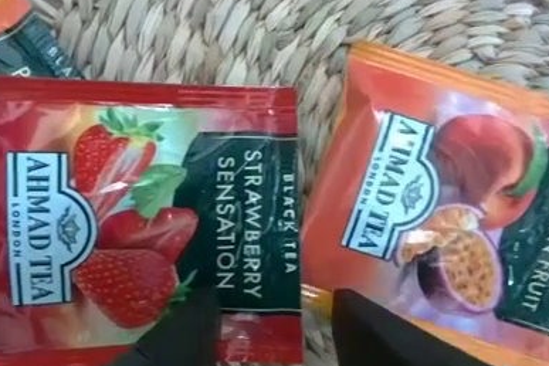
Q: Tell me whether the strawberry sachet at [124, 230] is left or right of the end effector.
A: left
Q: in the cam frame, jaws up or down toward the strawberry sachet at [124, 230]
A: up
